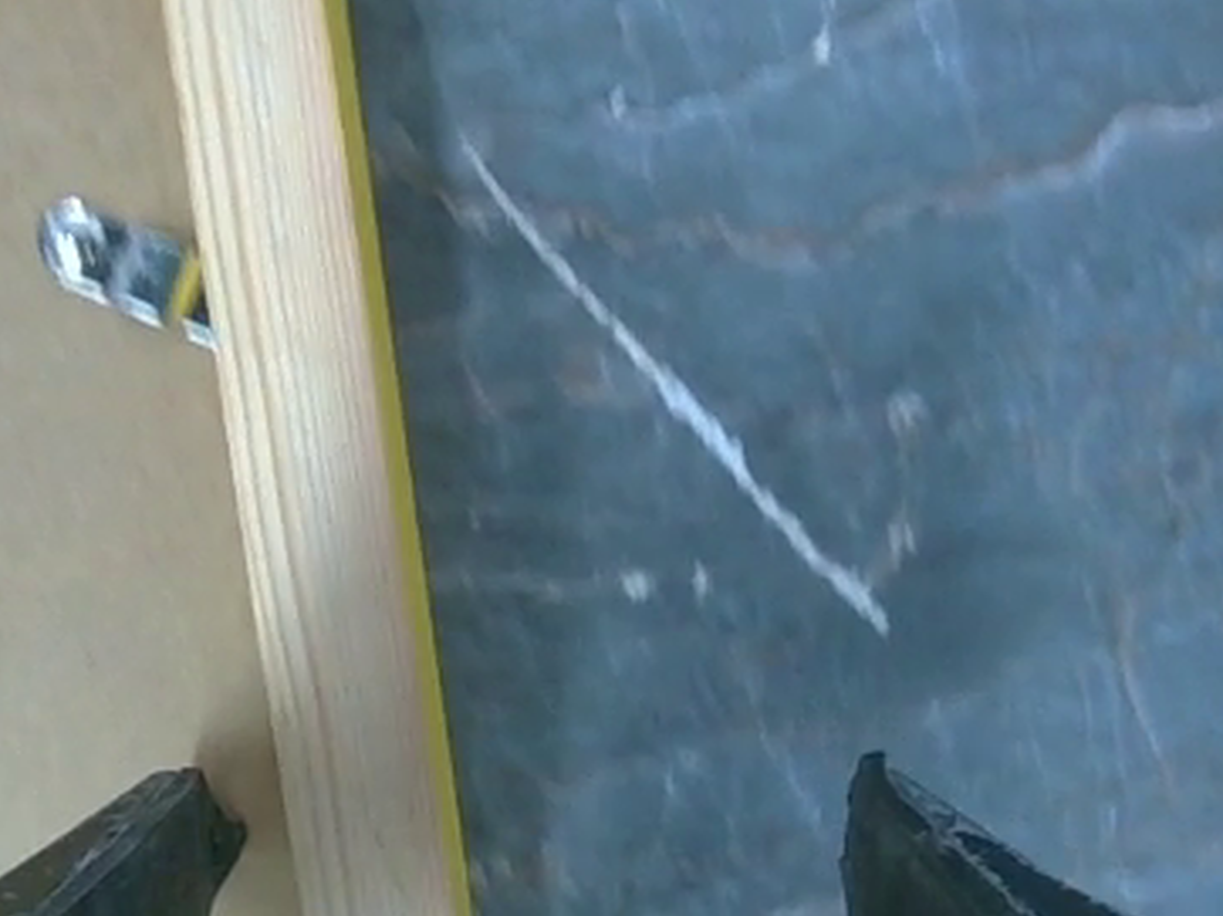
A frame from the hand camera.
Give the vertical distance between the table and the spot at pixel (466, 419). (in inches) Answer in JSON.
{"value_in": 0.0}
